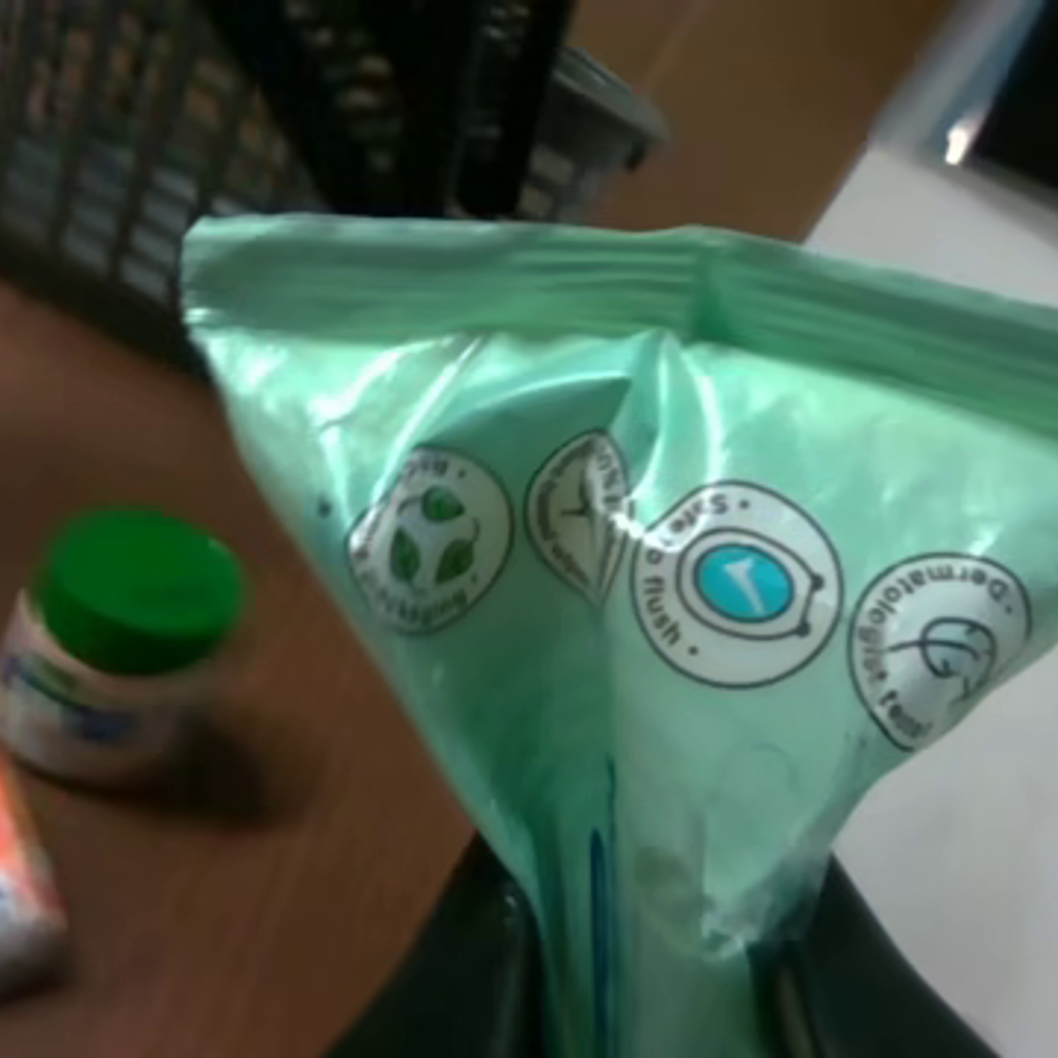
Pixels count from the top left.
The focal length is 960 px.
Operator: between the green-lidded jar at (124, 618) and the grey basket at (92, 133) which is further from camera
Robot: The grey basket
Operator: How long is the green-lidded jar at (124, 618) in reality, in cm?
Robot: 10.0cm
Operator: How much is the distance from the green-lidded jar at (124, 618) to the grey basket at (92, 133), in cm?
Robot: 34.5cm
